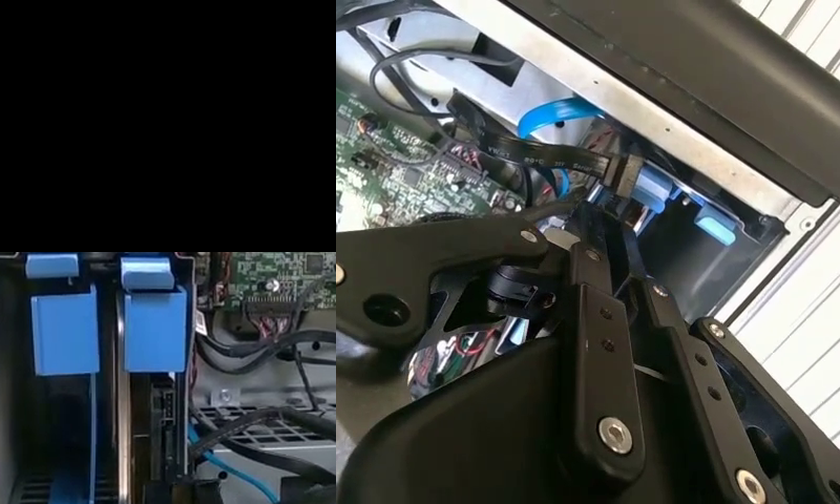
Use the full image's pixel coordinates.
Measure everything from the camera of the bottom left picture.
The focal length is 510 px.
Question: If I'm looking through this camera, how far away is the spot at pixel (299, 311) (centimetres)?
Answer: 31.0 cm.

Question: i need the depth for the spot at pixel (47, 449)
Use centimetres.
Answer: 30.3 cm.

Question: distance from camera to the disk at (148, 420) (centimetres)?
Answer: 17.7 cm.

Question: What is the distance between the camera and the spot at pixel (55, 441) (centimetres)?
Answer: 31.4 cm.

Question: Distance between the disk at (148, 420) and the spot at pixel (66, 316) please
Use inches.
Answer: 1.8 in.

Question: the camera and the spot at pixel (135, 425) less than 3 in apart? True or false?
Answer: False.

